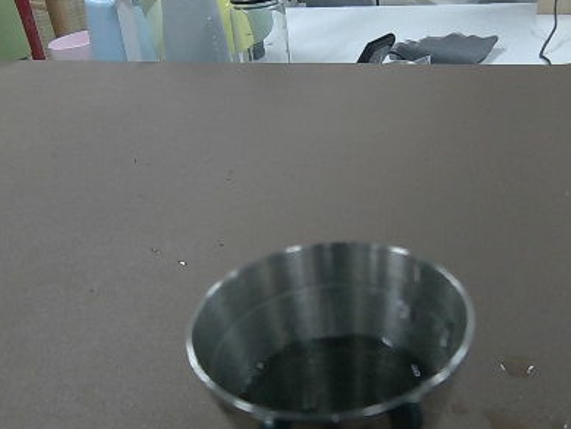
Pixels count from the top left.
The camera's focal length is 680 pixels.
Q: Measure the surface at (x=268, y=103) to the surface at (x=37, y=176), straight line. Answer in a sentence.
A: The straight-line distance between the surface at (x=268, y=103) and the surface at (x=37, y=176) is 7.4 inches.
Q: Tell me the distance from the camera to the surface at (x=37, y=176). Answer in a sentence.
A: In this image, the depth of the surface at (x=37, y=176) is roughly 18.9 inches.
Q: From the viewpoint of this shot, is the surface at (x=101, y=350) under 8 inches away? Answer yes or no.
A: No.
